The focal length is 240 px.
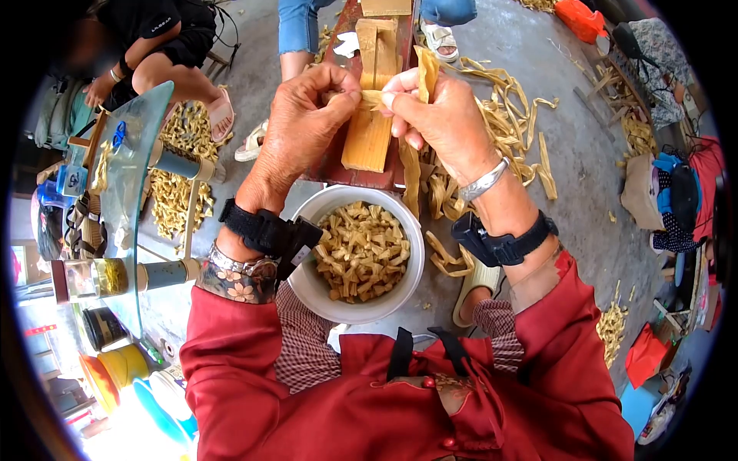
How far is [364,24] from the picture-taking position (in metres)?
0.16

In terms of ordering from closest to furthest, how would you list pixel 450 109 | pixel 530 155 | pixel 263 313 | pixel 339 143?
pixel 450 109, pixel 263 313, pixel 339 143, pixel 530 155

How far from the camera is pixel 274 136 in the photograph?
0.17 meters

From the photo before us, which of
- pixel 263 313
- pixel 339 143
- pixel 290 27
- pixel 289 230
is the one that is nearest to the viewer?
pixel 263 313

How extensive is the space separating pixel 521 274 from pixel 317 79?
25.9 cm

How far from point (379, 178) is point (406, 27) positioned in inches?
9.79

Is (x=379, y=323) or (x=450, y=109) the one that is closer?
(x=450, y=109)

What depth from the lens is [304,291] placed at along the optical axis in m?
0.46

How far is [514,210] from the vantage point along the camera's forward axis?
172mm

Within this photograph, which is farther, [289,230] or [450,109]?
[289,230]

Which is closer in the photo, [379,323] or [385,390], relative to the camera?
[385,390]

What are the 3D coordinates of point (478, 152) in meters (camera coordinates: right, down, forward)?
(0.085, -0.060, 0.166)

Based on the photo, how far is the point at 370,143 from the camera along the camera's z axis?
234mm

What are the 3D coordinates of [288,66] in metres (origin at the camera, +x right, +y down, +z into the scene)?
(-0.232, -0.458, 0.524)

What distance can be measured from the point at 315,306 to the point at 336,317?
0.05 meters

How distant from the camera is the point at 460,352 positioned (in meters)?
0.33

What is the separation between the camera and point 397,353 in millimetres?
341

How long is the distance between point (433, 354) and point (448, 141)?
324 millimetres

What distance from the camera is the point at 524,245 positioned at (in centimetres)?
18.1

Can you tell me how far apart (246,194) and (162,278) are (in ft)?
1.98

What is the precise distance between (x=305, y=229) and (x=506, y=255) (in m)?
0.20

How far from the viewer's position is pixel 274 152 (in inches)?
6.86

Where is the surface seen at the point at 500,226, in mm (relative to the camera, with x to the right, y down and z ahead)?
(113, -2, 186)
